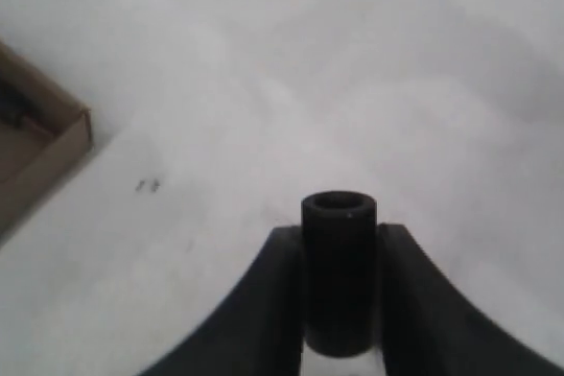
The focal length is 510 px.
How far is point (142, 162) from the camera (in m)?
0.363
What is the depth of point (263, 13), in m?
0.457
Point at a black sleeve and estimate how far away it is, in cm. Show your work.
Location: (338, 280)
Edge pixels: (338, 191), (343, 358)
Apparent size = √((343 - 338)² + (358 - 191)²) = 167 px
True size ≈ 3.6 cm
Depth = focal length × true size / apparent size = 510 × 3.6 / 167 = 11.0 cm
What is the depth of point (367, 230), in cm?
10.7
